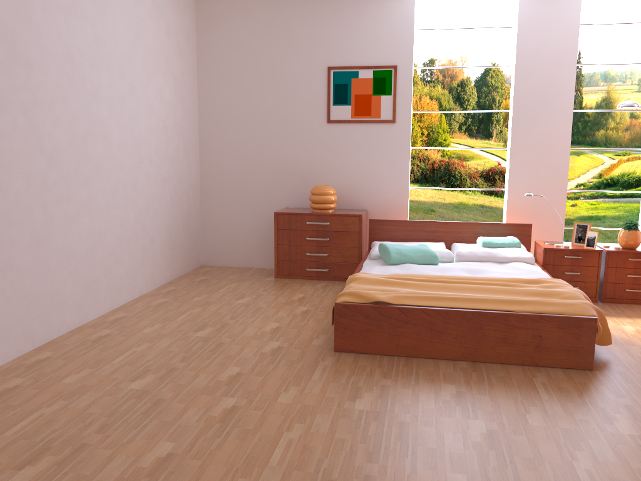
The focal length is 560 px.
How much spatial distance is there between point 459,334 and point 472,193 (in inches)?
172

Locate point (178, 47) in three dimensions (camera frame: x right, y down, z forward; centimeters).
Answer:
(-129, -174, 501)

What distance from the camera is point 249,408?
100 inches

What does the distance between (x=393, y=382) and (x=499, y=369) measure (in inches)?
24.9

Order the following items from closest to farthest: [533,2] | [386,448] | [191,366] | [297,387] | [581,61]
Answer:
[386,448], [297,387], [191,366], [533,2], [581,61]

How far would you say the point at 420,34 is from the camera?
6951mm

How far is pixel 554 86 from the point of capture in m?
4.87

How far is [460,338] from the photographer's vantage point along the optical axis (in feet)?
10.2

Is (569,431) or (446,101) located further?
(446,101)

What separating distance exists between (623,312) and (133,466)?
11.9ft

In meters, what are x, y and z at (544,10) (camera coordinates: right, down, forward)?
(1.94, -1.98, 4.80)

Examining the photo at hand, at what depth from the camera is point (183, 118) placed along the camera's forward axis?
5.18 metres

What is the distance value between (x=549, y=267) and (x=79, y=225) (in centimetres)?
353

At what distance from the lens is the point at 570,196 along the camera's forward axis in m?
6.82

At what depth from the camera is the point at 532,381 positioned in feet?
9.42

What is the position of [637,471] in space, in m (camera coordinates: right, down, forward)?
(1.17, 0.86, 2.05)

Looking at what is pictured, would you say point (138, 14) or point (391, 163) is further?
point (391, 163)

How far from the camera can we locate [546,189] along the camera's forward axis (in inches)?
197

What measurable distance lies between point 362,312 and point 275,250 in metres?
2.07

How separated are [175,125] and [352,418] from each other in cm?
347

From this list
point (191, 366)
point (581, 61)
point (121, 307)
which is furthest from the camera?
point (581, 61)

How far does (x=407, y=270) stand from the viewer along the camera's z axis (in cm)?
406

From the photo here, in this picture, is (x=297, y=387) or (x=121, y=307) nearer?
(x=297, y=387)
